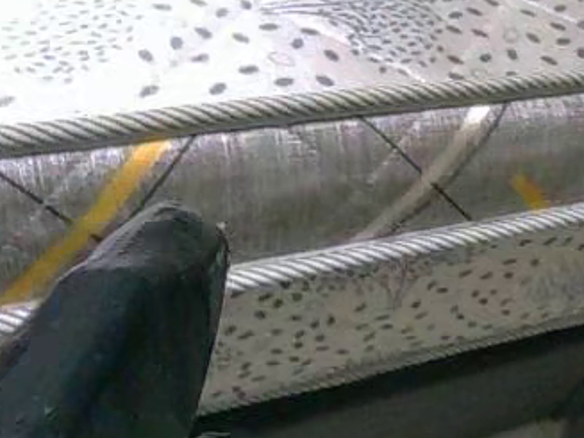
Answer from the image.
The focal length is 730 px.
1. Find the distance between the point at (318, 154) and the camera. Report lengths in millimeters.
317
2. 700 millimetres: is the point at (577, 95) farther than that from the camera?
no
3. Give the depth of the point at (565, 277) relative to the camera. Report lengths in millimeters.
431
